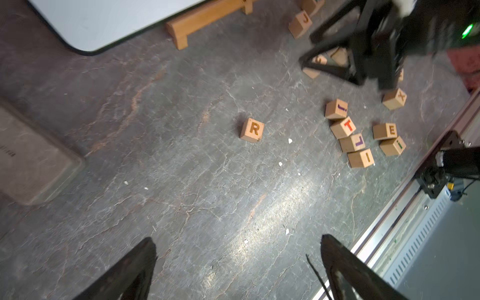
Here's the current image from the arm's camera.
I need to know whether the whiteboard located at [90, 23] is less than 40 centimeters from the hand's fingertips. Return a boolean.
True
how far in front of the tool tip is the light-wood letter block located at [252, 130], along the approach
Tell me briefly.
Roughly 20.3 centimeters.
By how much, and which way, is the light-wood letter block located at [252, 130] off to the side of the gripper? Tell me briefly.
2.4 centimeters to the right.
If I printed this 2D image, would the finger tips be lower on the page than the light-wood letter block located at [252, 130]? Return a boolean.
True.
